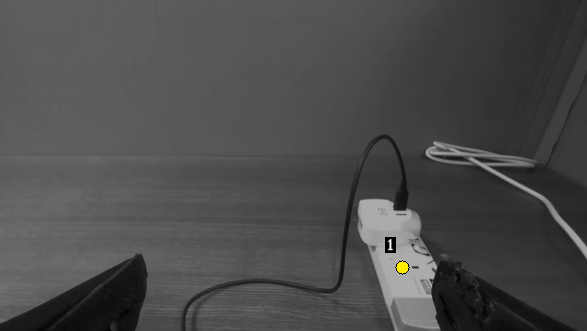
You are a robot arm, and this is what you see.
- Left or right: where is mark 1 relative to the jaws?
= right
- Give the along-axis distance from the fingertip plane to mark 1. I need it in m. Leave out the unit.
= 0.17
